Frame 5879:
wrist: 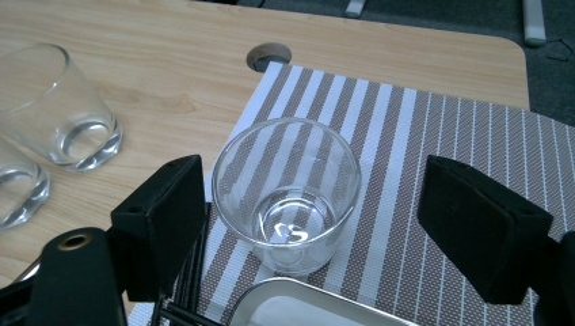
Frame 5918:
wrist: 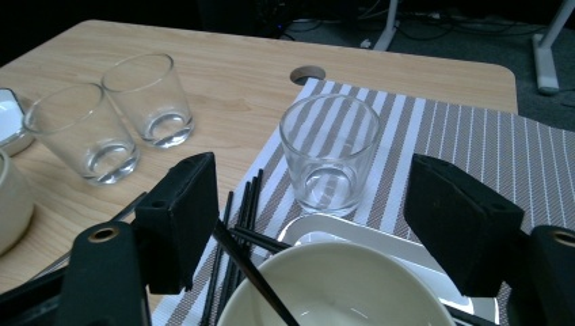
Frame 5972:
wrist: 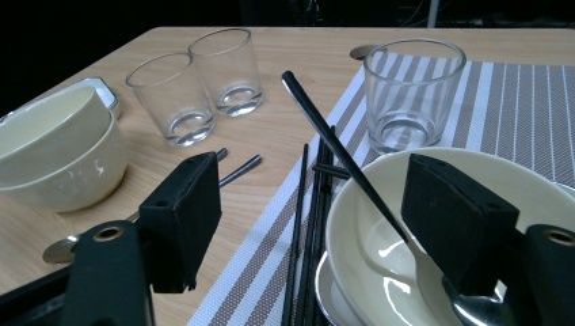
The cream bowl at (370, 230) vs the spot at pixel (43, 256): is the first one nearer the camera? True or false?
True
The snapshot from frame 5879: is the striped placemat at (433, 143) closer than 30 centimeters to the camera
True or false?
True
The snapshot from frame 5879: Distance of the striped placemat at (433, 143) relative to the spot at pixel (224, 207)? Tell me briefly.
Just about 18.7 centimeters.
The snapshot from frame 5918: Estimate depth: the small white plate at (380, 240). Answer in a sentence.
The depth is 23.0 centimeters.
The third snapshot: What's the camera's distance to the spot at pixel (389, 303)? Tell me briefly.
Depth: 18.0 centimeters.
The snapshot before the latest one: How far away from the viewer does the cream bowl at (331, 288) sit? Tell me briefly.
Roughly 19.3 centimeters from the viewpoint.
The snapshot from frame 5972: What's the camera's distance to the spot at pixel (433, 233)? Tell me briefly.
Somewhere near 8.4 centimeters.
